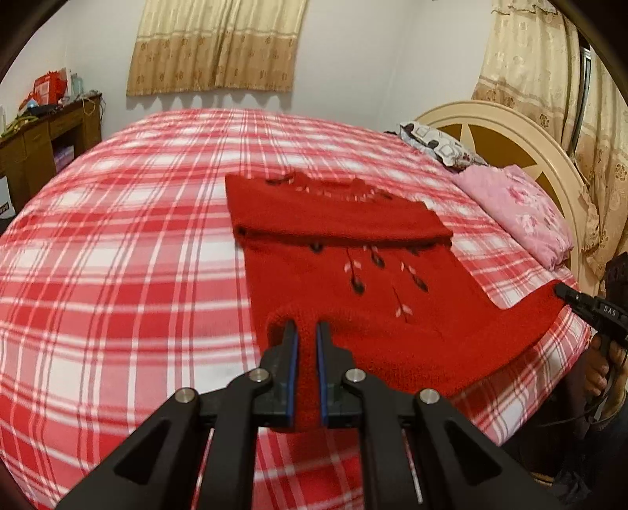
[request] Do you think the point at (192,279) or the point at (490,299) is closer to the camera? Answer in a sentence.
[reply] From the camera's viewpoint, the closer of the point at (192,279) and the point at (490,299) is the point at (192,279).
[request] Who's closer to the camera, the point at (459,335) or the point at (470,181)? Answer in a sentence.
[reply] Between the point at (459,335) and the point at (470,181), the one that comes first in depth is the point at (459,335).
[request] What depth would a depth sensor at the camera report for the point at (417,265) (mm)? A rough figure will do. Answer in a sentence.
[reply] The point at (417,265) sits 327 mm from the camera.
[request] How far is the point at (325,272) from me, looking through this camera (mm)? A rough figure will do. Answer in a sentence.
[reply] From the viewpoint of this photo, the point at (325,272) is 281 mm away.
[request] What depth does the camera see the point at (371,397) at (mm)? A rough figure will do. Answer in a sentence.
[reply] The point at (371,397) appears at a camera distance of 66 mm.
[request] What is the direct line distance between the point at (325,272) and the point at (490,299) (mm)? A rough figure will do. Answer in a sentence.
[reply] Between the point at (325,272) and the point at (490,299), the distance is 289 mm.
